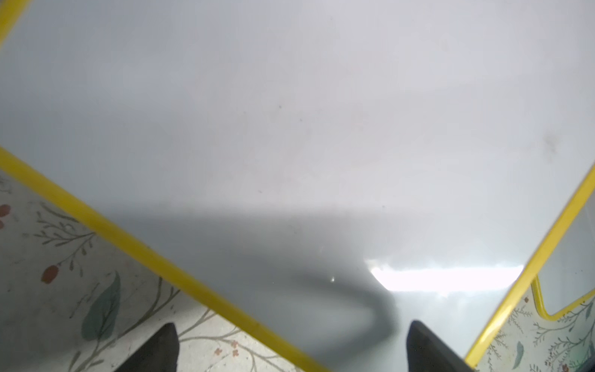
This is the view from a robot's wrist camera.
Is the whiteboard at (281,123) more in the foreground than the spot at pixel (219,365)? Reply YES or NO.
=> YES.
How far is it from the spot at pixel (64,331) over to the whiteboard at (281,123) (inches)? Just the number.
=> 5.6
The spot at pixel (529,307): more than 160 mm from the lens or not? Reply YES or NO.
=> YES.
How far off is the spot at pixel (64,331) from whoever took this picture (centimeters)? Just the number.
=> 11.8
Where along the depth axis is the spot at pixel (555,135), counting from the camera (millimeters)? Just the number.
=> 103
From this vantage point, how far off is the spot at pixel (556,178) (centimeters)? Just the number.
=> 10.3
